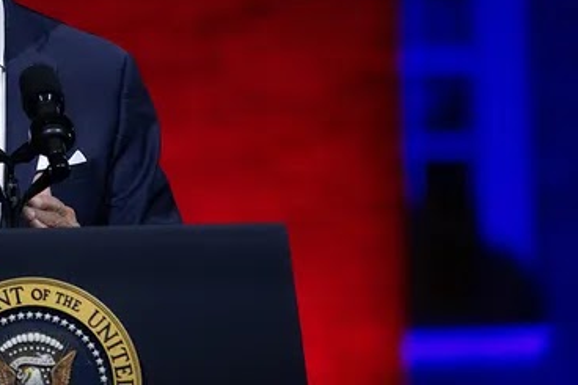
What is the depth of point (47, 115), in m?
11.219
